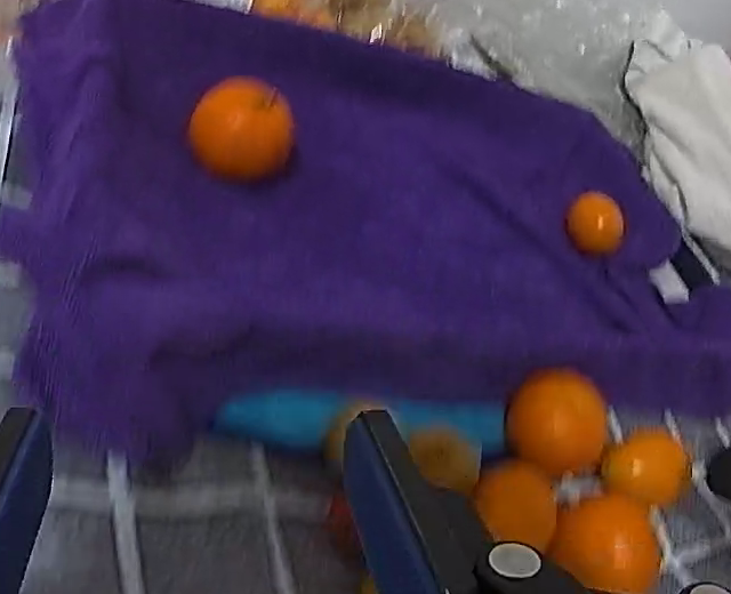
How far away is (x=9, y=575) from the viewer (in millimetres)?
79

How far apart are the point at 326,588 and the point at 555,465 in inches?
3.96

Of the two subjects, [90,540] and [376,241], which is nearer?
[90,540]

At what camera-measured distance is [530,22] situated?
509 millimetres

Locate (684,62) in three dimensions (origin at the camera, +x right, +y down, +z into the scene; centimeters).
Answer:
(26.6, -17.7, 50.3)

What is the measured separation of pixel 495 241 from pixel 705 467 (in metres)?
0.154

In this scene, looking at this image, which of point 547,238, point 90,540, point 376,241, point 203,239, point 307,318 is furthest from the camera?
point 547,238

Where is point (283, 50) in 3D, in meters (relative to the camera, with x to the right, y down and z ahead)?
(-0.039, -0.128, 0.348)

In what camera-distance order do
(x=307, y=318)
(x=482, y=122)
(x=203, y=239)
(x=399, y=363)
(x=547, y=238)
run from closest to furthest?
(x=307, y=318), (x=399, y=363), (x=203, y=239), (x=547, y=238), (x=482, y=122)

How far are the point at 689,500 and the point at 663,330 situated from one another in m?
0.100

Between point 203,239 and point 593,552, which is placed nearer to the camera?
point 593,552

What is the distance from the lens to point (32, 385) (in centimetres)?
17.9

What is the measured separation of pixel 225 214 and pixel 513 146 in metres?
0.217

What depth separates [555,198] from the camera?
1.335 ft

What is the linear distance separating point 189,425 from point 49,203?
85 mm

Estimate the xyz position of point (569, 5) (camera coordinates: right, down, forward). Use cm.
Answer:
(17.0, -22.1, 50.4)

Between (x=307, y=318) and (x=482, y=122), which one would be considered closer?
(x=307, y=318)

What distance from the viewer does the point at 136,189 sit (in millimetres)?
226

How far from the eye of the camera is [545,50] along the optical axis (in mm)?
520

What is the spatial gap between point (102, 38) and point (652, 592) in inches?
12.34

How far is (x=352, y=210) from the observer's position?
30.6 cm

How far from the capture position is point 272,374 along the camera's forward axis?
0.685ft

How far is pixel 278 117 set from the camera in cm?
27.4
